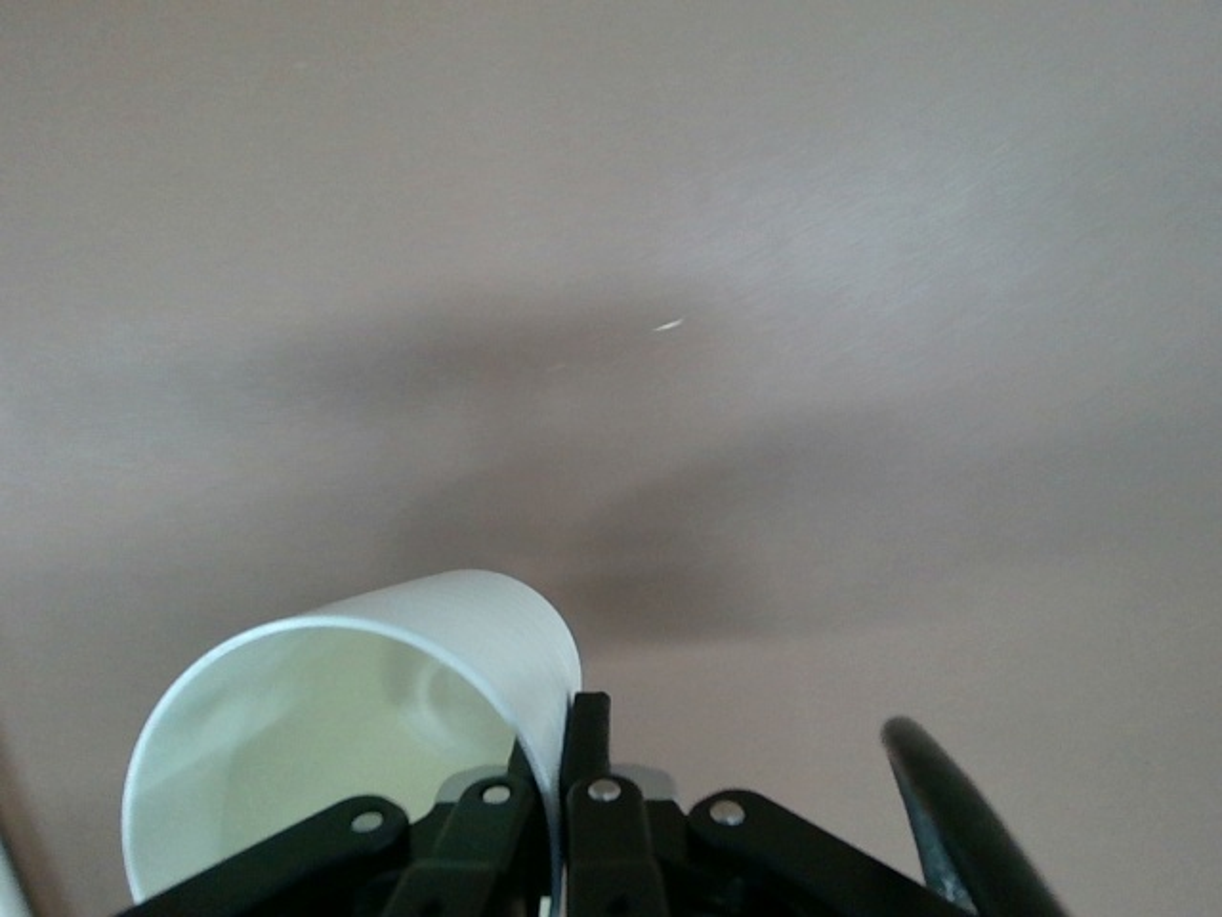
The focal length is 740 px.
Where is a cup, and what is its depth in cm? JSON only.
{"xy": [396, 688], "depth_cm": 20.7}
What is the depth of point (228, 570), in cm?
26.6
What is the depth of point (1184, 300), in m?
0.226
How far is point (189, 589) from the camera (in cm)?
26.8
